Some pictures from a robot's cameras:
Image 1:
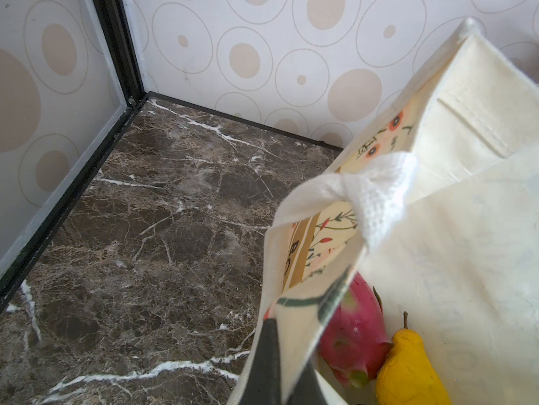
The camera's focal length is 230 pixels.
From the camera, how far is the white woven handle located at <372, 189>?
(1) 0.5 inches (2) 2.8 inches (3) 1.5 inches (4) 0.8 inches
2
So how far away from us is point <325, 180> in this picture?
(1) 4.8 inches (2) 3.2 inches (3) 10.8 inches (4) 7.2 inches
2
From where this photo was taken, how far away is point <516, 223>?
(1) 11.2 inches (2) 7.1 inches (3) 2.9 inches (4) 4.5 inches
2
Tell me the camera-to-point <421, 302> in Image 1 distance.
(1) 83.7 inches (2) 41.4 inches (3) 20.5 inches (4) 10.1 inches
4
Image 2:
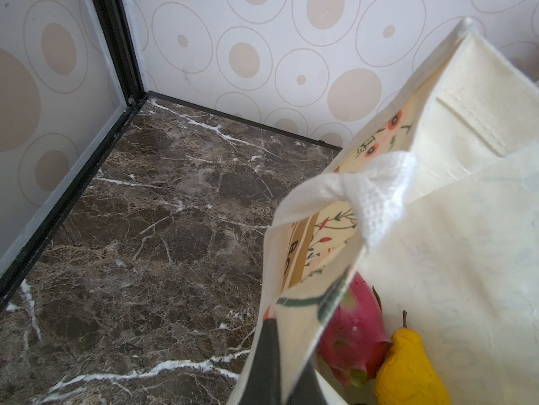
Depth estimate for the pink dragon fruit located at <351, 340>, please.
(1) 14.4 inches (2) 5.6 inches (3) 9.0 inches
3
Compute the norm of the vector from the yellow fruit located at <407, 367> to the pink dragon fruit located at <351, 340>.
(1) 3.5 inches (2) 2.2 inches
2
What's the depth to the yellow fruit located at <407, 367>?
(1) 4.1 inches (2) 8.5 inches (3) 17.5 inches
2
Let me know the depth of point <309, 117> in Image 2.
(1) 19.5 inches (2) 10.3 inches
1
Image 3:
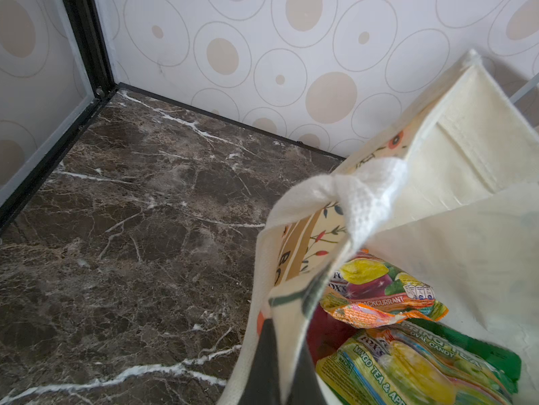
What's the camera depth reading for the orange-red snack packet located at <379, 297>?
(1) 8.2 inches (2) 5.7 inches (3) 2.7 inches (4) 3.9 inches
1
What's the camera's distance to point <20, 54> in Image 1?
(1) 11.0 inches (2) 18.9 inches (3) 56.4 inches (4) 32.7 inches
1
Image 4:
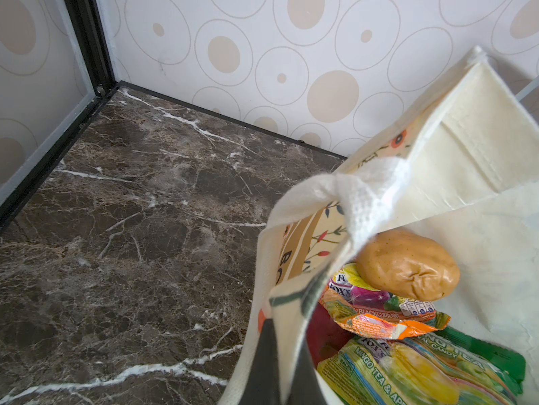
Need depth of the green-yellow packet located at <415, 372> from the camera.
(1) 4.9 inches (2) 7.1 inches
2
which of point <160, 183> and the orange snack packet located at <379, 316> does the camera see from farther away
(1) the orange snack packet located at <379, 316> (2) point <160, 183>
2
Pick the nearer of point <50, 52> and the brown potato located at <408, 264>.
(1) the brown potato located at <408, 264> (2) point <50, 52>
1
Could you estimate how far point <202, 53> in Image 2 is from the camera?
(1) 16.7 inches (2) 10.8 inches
1
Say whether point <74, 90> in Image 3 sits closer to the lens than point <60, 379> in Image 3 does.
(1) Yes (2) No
2
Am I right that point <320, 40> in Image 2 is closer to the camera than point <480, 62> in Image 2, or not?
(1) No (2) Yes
1
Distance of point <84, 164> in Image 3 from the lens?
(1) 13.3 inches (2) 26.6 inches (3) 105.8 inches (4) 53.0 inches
1
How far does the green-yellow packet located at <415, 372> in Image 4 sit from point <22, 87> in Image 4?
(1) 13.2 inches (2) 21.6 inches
2
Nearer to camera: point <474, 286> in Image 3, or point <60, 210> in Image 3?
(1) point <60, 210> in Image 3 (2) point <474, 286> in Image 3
2
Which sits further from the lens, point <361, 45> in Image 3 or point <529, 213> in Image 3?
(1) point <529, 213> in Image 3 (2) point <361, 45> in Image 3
2
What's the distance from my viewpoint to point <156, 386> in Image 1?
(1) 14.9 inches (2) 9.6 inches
2
